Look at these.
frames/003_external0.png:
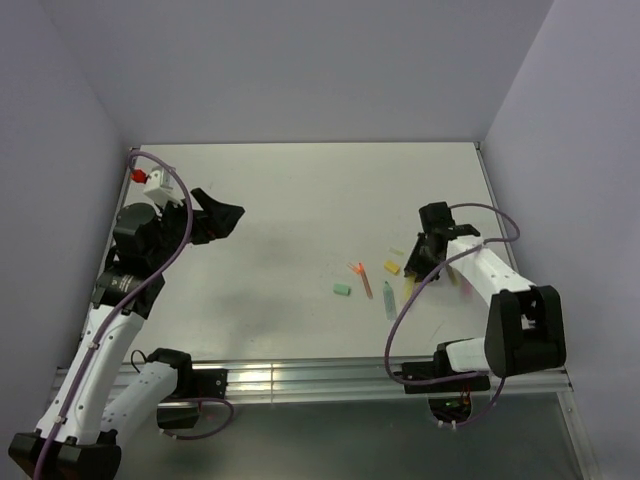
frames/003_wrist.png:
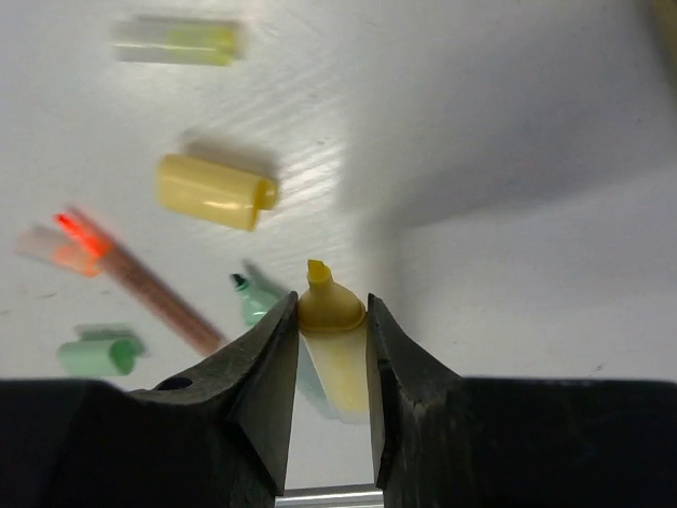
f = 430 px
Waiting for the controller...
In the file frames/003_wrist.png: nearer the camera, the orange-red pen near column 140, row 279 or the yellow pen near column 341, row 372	the yellow pen
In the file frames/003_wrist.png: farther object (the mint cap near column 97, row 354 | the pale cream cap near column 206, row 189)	the mint cap
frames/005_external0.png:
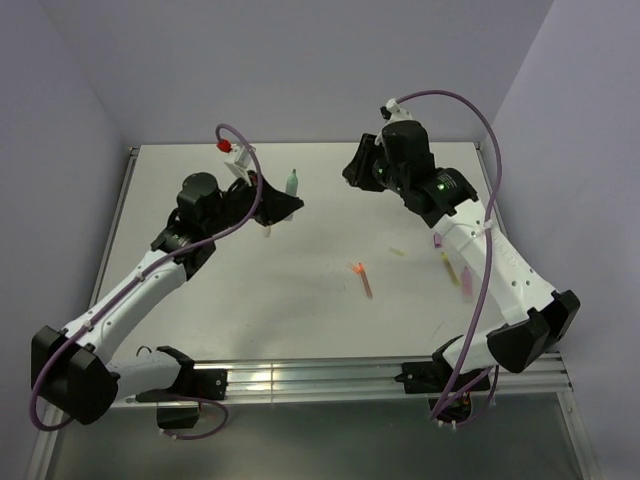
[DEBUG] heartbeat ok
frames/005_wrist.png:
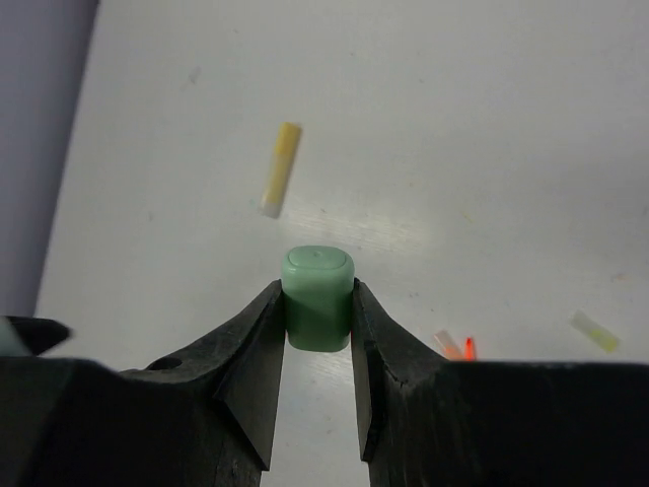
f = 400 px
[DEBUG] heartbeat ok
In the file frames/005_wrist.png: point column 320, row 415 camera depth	45.4 cm
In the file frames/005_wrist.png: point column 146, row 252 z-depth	58.0 cm
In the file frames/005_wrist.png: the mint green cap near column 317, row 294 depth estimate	12.3 cm
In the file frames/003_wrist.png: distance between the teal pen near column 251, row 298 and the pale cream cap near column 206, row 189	6.1 cm
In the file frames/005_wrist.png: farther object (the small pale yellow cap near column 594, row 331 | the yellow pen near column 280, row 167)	the yellow pen
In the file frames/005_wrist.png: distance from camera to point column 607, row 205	36.7 cm
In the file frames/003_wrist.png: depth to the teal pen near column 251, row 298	19.9 cm
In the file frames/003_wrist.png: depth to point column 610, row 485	2.8 cm
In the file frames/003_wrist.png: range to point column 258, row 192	16.3 cm
